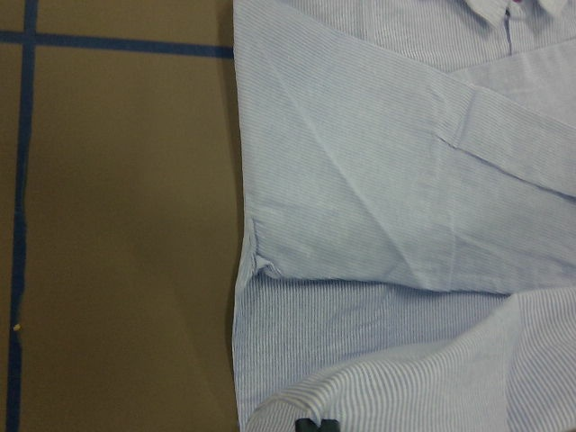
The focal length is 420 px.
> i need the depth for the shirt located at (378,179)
0.359 metres
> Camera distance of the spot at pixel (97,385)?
0.323 metres
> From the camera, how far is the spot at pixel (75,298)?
0.325 metres
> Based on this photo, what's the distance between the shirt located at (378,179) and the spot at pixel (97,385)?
0.280 metres
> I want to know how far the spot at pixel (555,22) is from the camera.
0.386 metres
